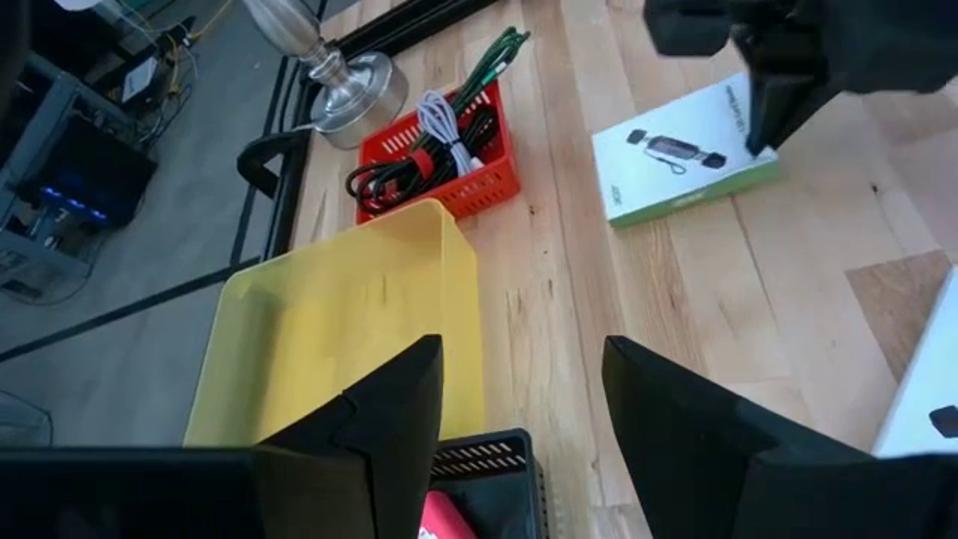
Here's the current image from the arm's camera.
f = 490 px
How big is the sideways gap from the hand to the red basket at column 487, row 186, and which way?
Left 0.7cm.

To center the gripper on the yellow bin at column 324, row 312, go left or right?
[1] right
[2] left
2

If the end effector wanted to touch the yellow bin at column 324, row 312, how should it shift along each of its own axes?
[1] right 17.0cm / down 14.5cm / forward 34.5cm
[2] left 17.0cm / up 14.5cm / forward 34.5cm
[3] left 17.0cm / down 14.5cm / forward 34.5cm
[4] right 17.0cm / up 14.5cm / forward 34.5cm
3

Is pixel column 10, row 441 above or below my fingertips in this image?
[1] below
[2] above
1

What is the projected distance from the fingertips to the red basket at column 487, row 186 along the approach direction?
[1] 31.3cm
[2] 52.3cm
1

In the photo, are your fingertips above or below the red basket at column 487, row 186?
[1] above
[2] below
2

